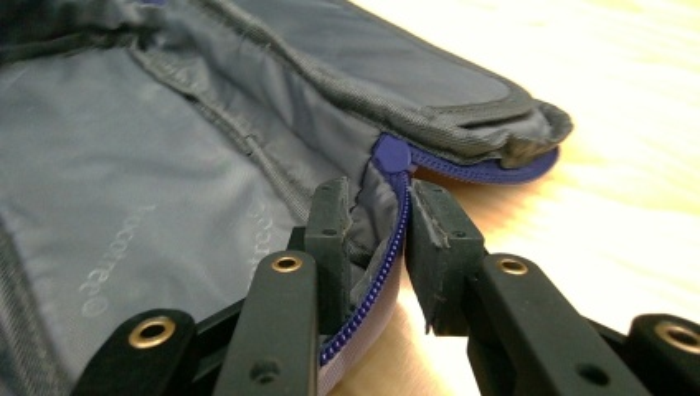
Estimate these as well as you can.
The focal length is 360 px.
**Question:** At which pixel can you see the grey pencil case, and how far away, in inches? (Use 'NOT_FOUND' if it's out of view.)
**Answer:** (167,165), 5.6 inches

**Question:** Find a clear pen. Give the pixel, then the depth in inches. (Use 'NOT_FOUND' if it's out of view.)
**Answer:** NOT_FOUND

